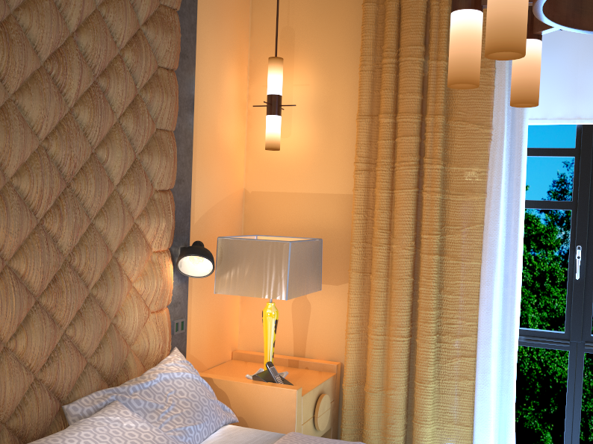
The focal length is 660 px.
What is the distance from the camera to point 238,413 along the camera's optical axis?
342 cm

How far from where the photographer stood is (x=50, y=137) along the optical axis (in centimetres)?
255

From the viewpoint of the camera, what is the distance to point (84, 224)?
2.70 metres

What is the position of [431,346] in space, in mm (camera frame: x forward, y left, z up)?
(3518, -724, -670)

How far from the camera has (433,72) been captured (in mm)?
3526

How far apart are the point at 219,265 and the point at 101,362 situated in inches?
33.0

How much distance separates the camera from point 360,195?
3.69 m

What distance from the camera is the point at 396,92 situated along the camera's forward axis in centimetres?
363

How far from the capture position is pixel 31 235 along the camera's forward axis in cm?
248

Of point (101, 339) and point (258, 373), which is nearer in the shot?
point (101, 339)

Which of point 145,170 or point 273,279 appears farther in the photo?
point 273,279

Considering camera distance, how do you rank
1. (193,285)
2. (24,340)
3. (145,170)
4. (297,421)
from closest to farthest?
(24,340), (145,170), (297,421), (193,285)

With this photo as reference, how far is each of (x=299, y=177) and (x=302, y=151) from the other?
160 mm

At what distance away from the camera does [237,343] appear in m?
4.19

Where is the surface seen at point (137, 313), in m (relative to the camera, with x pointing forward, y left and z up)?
(3.05, 0.72, -0.42)

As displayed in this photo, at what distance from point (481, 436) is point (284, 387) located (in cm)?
110

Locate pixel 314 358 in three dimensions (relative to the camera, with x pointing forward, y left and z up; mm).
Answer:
(4011, -112, -832)

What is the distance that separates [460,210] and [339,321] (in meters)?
1.00

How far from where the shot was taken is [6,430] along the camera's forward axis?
7.89 feet

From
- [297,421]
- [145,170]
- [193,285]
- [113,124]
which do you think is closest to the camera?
[113,124]

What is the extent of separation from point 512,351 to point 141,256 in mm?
1979

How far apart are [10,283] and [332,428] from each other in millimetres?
2149

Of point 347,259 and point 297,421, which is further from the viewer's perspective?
point 347,259
